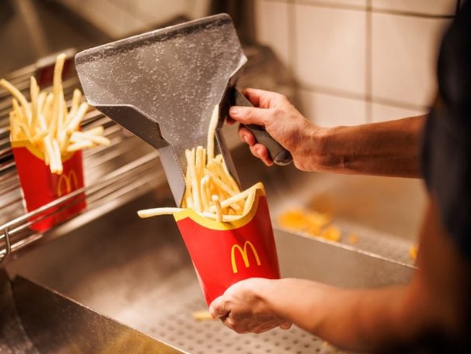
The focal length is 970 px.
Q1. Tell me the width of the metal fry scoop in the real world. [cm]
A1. That'd be about 21.1 centimeters.

